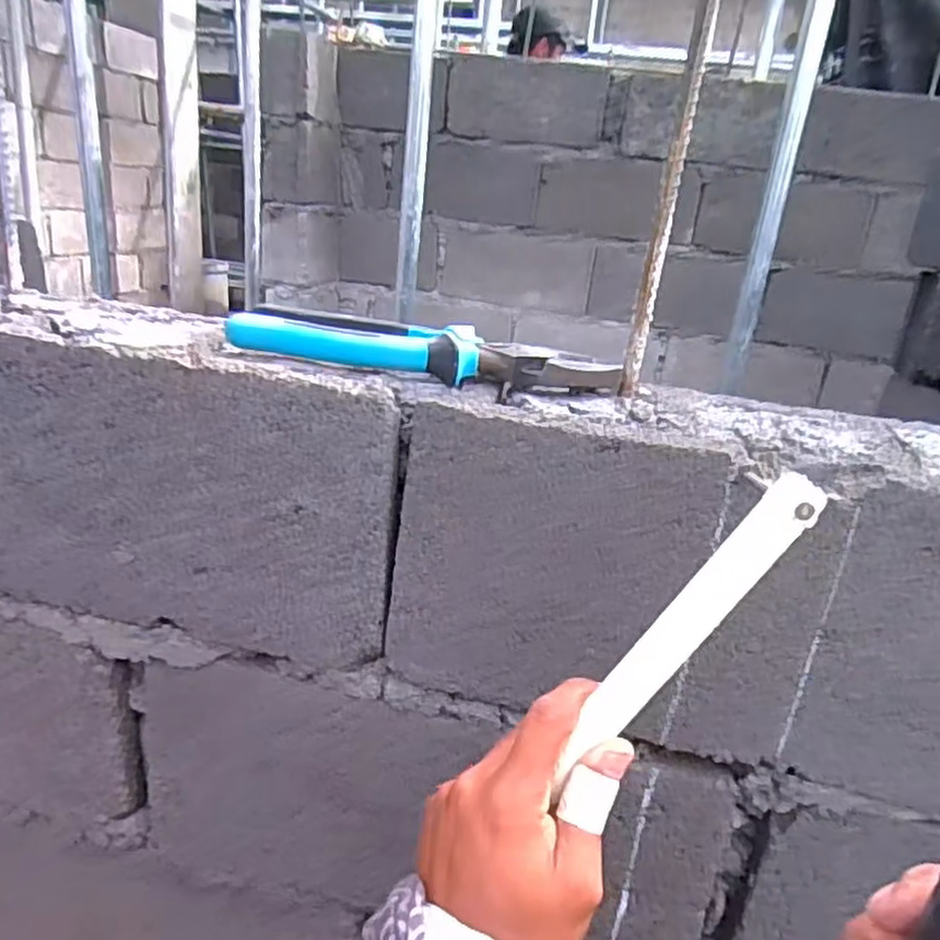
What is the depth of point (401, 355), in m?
0.427
